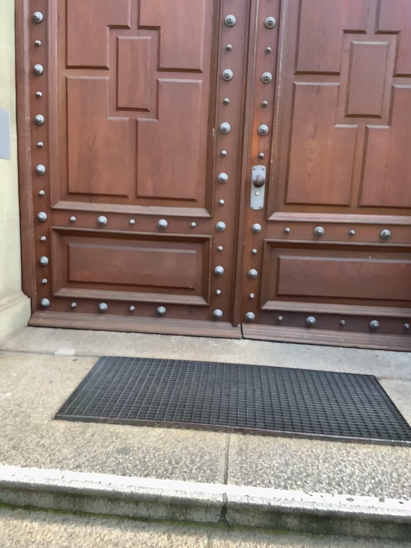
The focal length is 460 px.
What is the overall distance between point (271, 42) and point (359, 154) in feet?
2.83

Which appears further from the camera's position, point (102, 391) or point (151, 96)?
point (151, 96)

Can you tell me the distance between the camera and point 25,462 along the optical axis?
5.49 feet

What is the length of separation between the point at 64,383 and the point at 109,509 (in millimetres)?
807

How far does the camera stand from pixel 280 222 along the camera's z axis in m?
2.98

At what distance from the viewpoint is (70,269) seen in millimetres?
3145

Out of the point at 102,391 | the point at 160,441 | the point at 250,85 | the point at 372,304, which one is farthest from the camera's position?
the point at 372,304

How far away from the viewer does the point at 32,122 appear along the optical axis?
9.69ft

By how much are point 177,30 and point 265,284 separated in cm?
168

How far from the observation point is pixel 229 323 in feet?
10.2

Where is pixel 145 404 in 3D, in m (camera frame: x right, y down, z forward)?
(-0.27, 0.62, 2.11)

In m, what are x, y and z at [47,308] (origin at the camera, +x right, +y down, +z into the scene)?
(-1.10, 0.28, 3.22)

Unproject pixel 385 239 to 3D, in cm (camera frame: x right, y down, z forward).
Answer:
(115, -18, 294)

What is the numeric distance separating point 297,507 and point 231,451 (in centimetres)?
32

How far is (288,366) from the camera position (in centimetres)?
261

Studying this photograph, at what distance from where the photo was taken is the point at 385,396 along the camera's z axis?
7.52 ft

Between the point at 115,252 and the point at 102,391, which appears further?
the point at 115,252

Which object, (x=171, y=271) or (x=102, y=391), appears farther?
(x=171, y=271)

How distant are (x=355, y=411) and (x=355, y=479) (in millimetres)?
496

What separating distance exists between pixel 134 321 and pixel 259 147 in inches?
55.1

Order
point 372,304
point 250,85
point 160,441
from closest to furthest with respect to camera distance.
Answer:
point 160,441, point 250,85, point 372,304

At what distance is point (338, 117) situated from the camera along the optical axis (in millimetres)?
2846

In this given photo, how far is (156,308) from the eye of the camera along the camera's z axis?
3.19 metres
